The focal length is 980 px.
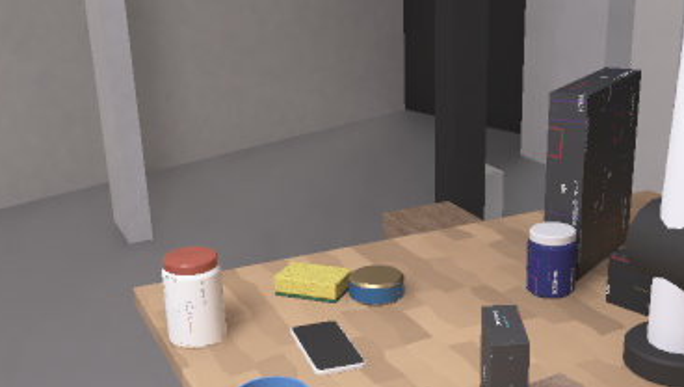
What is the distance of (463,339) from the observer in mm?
1349

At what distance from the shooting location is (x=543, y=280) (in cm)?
145.6

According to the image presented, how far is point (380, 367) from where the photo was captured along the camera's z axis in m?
1.279

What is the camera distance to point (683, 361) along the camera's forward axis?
1.193m

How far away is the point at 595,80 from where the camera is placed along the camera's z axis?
1.530m

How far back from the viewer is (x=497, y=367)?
97.1 cm
